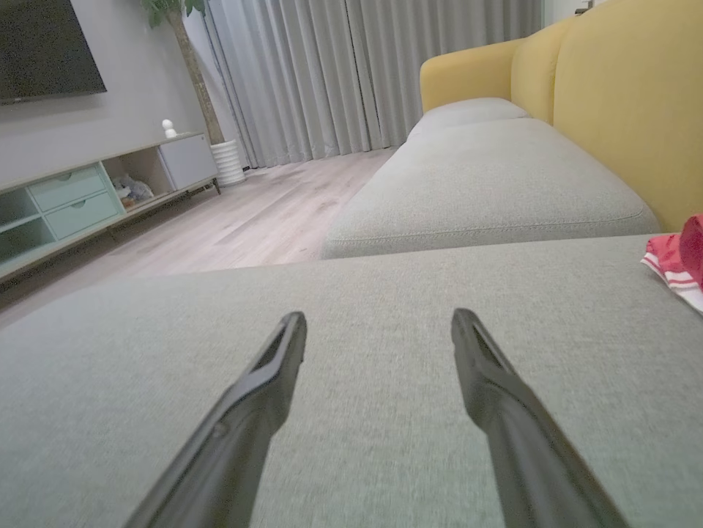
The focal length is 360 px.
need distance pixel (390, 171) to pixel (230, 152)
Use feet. 9.2
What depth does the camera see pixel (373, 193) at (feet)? 2.5
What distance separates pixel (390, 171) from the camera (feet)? 2.9
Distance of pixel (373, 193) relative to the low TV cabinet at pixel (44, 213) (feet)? 6.1
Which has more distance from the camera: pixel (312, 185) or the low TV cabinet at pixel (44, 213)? pixel (312, 185)
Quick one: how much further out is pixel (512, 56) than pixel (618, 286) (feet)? 6.5
